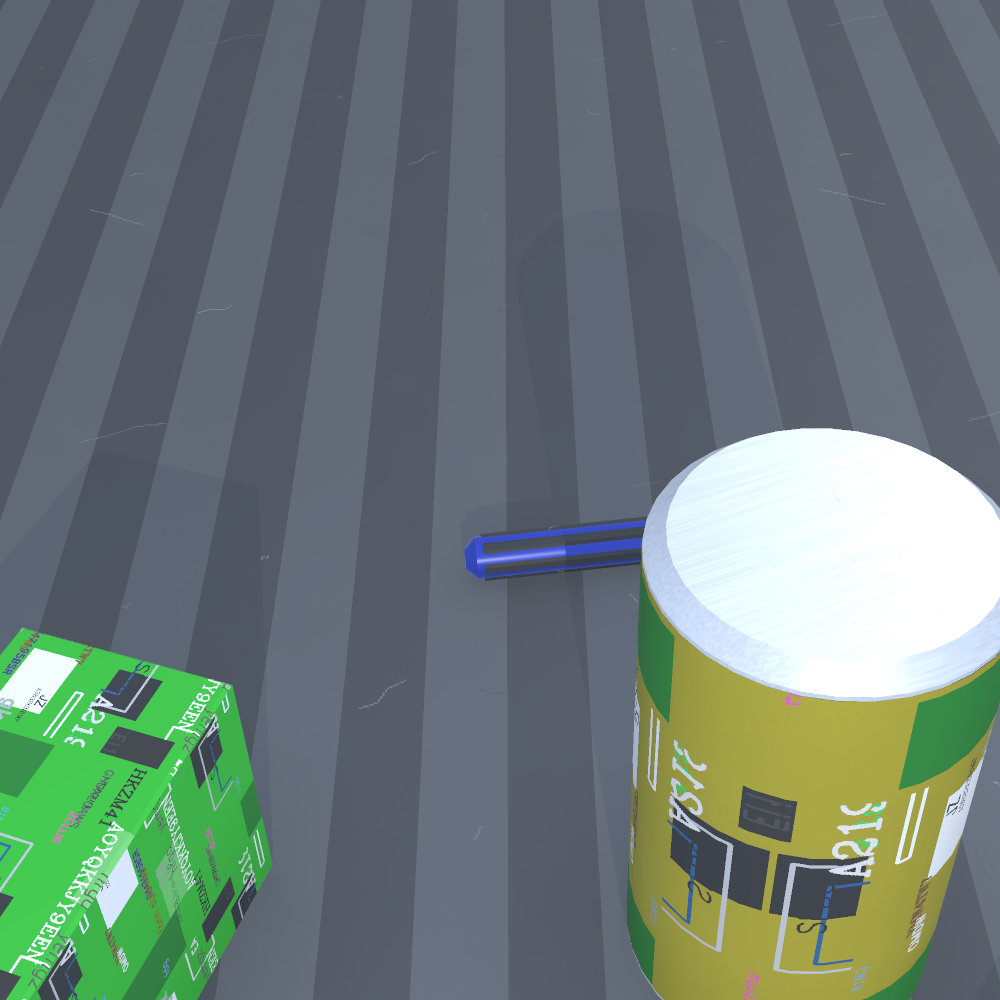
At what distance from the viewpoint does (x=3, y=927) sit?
0.28 m

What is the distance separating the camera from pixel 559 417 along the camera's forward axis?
484 millimetres

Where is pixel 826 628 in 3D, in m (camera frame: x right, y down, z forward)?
(0.053, 0.021, 0.249)

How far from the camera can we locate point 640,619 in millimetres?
276

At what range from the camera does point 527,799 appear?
1.231ft

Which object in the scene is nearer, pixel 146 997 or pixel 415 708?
pixel 146 997

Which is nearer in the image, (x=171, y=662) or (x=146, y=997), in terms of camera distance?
(x=146, y=997)

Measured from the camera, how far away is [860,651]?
0.24 meters

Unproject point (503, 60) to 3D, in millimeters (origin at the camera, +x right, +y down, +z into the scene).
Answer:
(2, -190, 667)

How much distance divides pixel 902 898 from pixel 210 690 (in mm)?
143

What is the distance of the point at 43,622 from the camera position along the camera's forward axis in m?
0.42

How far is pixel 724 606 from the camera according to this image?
25.3 cm

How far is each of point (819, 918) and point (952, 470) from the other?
0.09 meters

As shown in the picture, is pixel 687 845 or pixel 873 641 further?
pixel 687 845

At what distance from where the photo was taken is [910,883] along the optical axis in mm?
284

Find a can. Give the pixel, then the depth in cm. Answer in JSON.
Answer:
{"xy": [807, 715], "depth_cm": 24.7}

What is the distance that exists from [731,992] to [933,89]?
443 millimetres

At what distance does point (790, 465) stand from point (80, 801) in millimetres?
150
